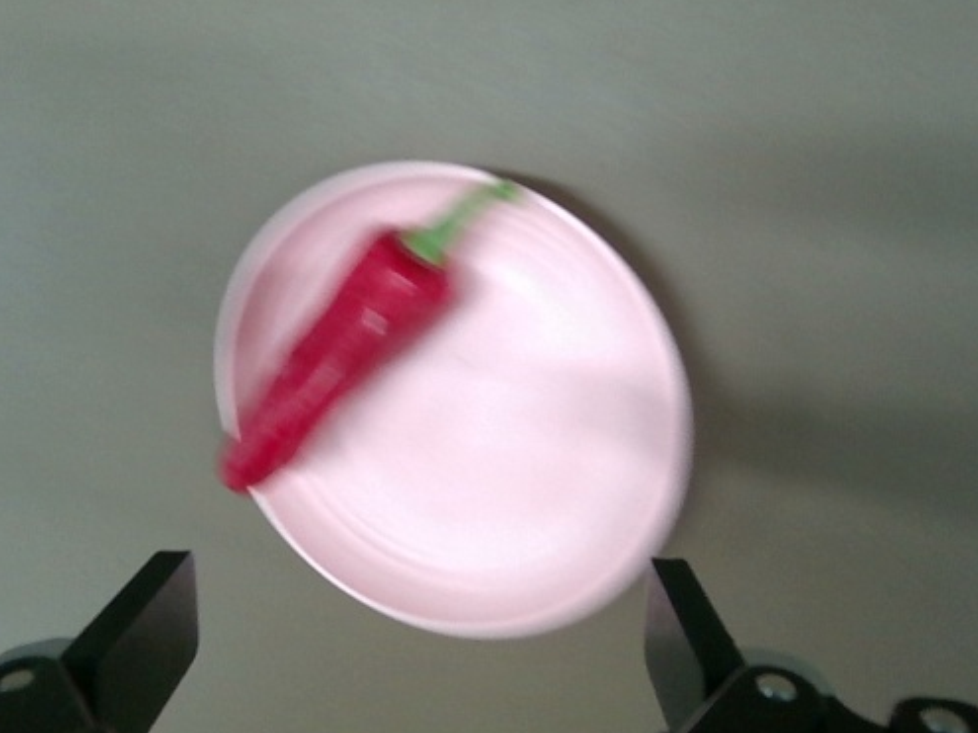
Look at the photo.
1. If the image were mistakenly rotated a full 360 degrees, which side of centre would the chili pepper at <336, 354> land on, left or right?
A) left B) right
A
2. Which of the gripper's sides, right or left, faces away from the chili pepper at <336, 354> from the wrist camera's view?
A) right B) left
A
